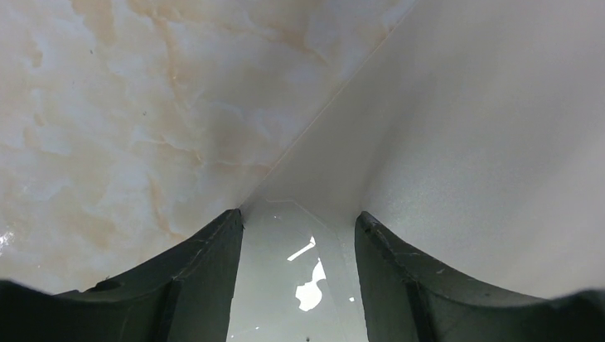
What depth would a depth sensor at the camera report for the folder at x=500, y=125?
Answer: approximately 14.0 cm
What depth would a depth sensor at the camera report for the surface at x=287, y=305?
Answer: approximately 16.9 cm
What depth would a depth sensor at the camera report for the surface at x=202, y=92?
Answer: approximately 13.5 cm
What depth would a depth sensor at the camera report for the surface at x=464, y=208?
Answer: approximately 15.2 cm
What depth would a depth sensor at the camera report for the surface at x=464, y=161?
Answer: approximately 14.5 cm
